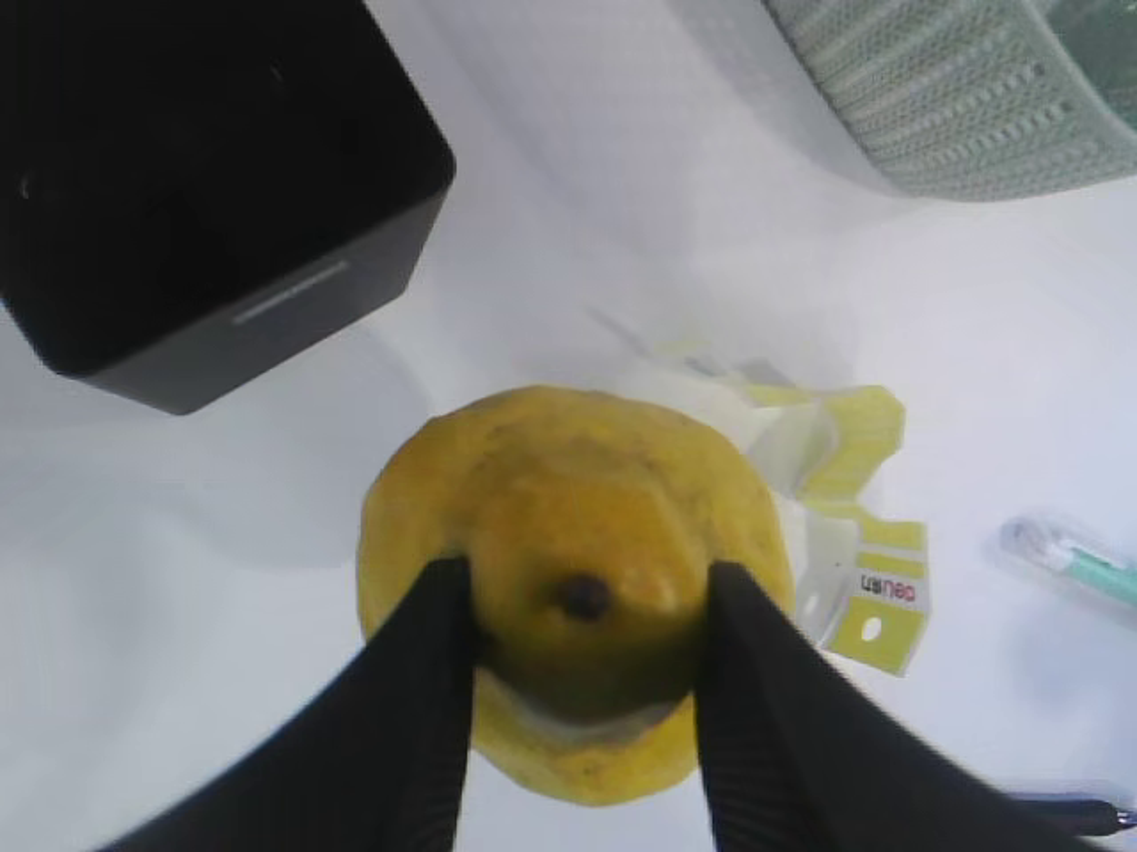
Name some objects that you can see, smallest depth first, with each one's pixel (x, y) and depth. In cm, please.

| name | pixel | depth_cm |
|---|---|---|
| black box | [196, 196] | 14.5 |
| gray woven basket | [963, 100] | 23.6 |
| yellow white plastic wrapper | [862, 579] | 28.0 |

